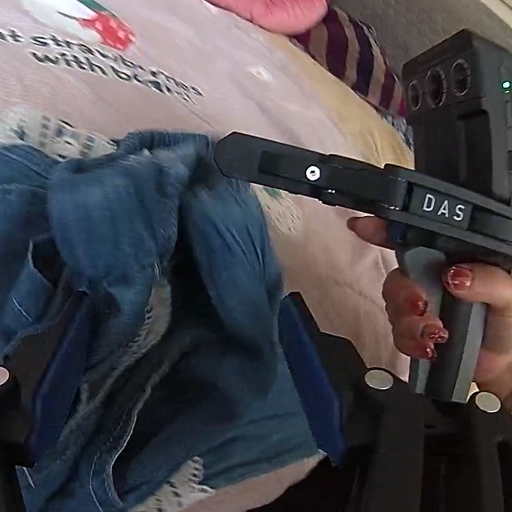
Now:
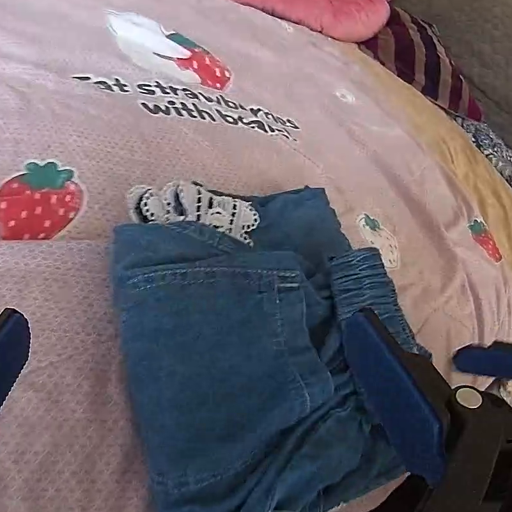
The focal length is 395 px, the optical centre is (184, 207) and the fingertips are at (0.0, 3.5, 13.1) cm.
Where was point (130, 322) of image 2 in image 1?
out of view
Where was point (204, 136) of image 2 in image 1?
[90, 86]
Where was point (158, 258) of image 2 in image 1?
out of view
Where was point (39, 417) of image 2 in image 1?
out of view
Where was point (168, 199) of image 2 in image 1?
[12, 125]
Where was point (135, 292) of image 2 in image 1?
out of view
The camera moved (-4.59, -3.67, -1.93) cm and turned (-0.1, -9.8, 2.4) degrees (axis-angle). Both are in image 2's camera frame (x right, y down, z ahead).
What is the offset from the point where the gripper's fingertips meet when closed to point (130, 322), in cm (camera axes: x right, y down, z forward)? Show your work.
Same point in image 1: out of view, so can't triangulate
Estimated depth ≈ 17.8 cm
Right of the camera ≈ -2.5 cm
Down from the camera ≈ 5.4 cm
Offset = (right, down, depth) − fingertips = (-2.5, 5.4, 17.8) − (0.0, 3.5, 13.1) = (-2.5, 1.9, 4.7) cm
Between the fingers? no
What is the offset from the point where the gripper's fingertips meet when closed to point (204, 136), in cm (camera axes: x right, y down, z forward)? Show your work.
Same point in image 1: (90, 86)
Lens distortion: too large to triangulate
Estimated depth ≈ 34.4 cm
Right of the camera = (x − centre x) × depth / focal length = (204 − 184) × 34.4 / 395 = 1.7 cm
Down from the camera = (y − centre y) × depth / focal length = (136 − 207) × 34.4 / 395 = -6.2 cm
Offset = (right, down, depth) − fingertips = (1.7, -6.2, 34.4) − (0.0, 3.5, 13.1) = (1.7, -9.7, 21.3) cm
Between the fingers? no
